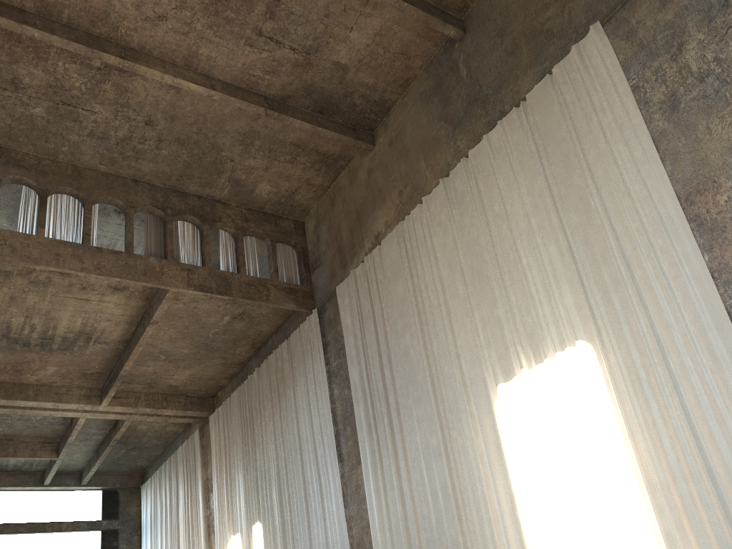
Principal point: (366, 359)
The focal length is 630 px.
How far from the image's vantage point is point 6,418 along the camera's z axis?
67.1ft

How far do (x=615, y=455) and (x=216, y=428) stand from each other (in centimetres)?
1481

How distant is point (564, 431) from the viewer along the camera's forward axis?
28.7ft

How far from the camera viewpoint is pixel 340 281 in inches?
586

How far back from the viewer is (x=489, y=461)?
9.88 m

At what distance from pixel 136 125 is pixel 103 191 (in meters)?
1.76

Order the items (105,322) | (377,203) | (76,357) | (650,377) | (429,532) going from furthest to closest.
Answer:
(76,357) → (105,322) → (377,203) → (429,532) → (650,377)

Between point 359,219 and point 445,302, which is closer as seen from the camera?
point 445,302

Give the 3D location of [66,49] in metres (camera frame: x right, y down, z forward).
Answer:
(-5.41, -5.60, 11.36)

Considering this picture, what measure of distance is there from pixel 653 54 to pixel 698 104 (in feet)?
3.76

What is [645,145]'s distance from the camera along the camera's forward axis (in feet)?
26.9

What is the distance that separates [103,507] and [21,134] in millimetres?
18397

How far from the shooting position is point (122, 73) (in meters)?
12.0

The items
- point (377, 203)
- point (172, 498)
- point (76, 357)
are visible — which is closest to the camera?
point (377, 203)

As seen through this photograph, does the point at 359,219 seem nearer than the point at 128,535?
Yes

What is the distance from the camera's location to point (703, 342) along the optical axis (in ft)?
23.8

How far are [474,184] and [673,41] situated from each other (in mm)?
3649

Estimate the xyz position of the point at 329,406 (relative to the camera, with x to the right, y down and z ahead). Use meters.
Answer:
(-0.85, 1.08, 14.43)

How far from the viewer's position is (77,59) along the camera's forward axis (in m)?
11.6

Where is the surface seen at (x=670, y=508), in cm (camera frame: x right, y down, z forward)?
(357, 175, 738)

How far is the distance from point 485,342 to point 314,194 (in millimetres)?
7668

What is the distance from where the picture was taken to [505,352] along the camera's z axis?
988 cm

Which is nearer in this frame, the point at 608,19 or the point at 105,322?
the point at 608,19
